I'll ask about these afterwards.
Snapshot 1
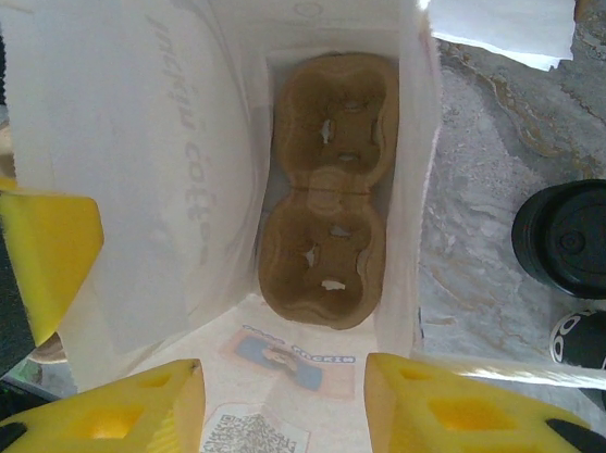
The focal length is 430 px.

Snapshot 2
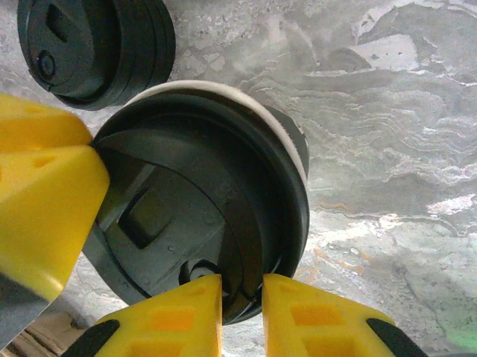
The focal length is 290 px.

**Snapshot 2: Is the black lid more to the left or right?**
left

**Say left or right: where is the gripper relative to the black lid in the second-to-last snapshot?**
left

